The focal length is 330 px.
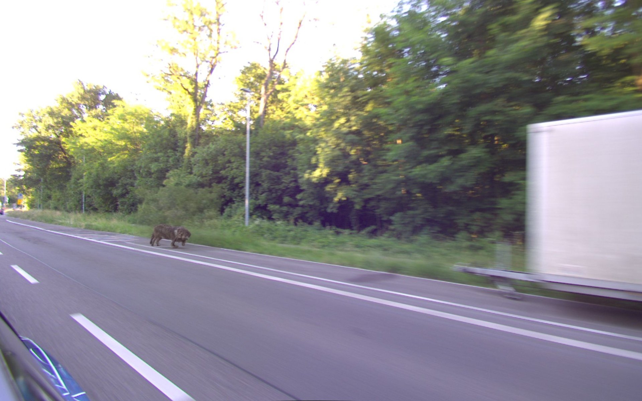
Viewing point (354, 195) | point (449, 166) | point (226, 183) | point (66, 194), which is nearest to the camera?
point (449, 166)

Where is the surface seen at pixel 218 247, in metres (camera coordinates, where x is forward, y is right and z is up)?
(14.03, -4.12, -1.98)

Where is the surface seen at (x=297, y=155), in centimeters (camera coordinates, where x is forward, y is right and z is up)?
(2145, -123, 275)

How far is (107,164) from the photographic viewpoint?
1486 inches

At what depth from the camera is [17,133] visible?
171ft

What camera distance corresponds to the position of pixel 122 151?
43.8 m

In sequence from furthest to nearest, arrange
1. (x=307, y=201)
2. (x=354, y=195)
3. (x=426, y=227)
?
(x=307, y=201) > (x=354, y=195) > (x=426, y=227)

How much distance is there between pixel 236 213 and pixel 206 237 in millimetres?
10053

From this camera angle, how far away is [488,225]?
1273cm

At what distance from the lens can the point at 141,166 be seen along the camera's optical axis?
31.3 meters

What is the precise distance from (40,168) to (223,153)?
1576 inches

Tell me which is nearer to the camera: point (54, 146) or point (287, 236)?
point (287, 236)

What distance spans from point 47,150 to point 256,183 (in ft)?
148

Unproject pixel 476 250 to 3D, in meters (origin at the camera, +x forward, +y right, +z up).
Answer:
(12.25, 5.91, -1.83)

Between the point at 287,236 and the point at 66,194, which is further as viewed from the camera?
the point at 66,194

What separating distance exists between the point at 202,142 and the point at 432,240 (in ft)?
82.6

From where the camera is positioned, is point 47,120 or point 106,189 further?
point 47,120

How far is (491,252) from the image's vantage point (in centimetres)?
1173

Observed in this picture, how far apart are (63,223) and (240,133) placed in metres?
19.5

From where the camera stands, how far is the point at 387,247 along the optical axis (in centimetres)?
1287

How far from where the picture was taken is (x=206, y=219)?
44.1ft

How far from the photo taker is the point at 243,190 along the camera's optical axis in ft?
79.8

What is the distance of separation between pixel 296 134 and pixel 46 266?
16.7 metres
